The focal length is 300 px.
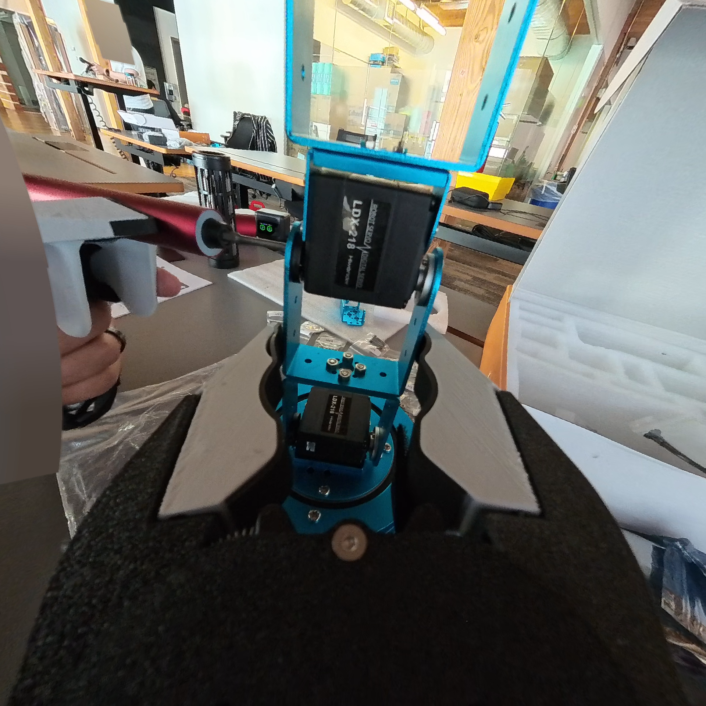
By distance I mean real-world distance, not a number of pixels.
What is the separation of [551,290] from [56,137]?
7.807 ft

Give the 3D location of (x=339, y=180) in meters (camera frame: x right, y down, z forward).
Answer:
(-0.004, -0.052, 0.090)

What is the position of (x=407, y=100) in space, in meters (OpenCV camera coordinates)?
(0.690, -3.189, 3.742)

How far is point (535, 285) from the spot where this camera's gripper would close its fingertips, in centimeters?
39.3

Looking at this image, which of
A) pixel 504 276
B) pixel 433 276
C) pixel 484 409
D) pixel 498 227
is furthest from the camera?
pixel 504 276

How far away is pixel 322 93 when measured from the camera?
399.0cm

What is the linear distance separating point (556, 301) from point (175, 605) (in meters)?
0.517

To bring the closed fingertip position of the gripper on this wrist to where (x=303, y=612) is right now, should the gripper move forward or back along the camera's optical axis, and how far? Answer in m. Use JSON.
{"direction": "back", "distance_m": 0.109}

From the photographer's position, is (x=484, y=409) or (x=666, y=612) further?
(x=666, y=612)

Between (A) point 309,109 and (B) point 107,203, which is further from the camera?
(B) point 107,203

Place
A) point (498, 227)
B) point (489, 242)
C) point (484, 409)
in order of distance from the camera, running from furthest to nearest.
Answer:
point (489, 242) → point (498, 227) → point (484, 409)

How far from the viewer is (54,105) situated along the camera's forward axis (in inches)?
184.97

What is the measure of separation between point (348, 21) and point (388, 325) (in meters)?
5.222

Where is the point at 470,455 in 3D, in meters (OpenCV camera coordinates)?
(0.028, 0.025, 0.071)

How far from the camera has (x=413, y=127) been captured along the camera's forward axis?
3.816m

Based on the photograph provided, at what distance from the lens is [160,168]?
260.4 centimetres

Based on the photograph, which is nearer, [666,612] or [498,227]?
[666,612]

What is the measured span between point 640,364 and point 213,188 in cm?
64.6

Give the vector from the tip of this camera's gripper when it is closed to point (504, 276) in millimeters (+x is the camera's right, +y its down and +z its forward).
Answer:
(1603, -791, 2976)

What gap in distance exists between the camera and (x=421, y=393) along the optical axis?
10.6cm

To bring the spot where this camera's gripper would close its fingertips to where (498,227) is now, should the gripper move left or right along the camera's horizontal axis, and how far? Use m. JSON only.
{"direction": "right", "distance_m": 0.520}

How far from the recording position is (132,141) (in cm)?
243.0

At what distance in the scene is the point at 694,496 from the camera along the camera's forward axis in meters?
0.206

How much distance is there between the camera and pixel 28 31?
4452mm

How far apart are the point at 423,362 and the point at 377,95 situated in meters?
5.076

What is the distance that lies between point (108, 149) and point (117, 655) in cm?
603.0

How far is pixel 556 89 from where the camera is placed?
150.52 inches
